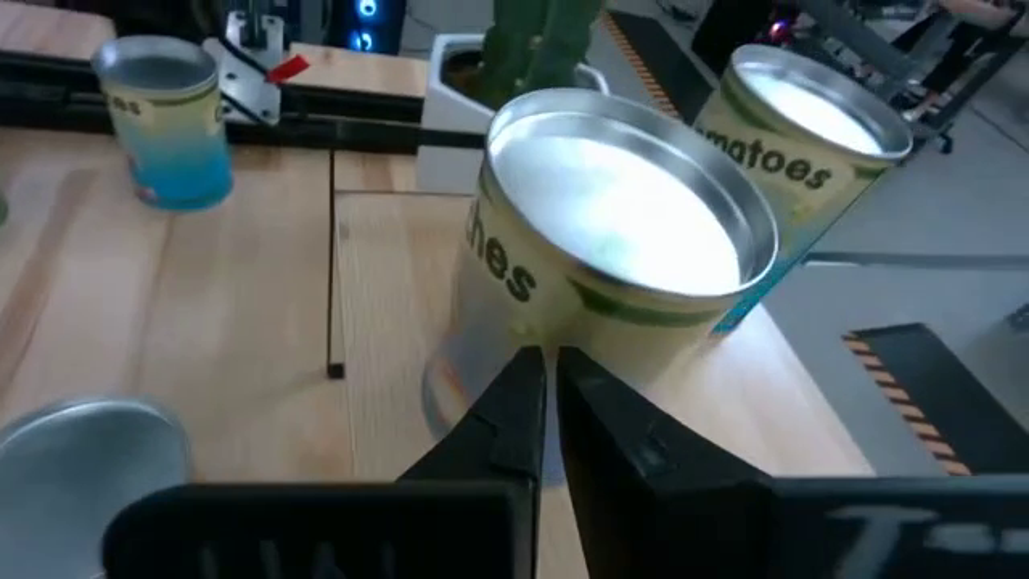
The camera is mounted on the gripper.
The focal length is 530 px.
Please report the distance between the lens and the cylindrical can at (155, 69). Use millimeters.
331 millimeters
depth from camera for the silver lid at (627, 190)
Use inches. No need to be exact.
5 inches
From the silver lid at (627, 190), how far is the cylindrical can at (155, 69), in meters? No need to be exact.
0.34 meters
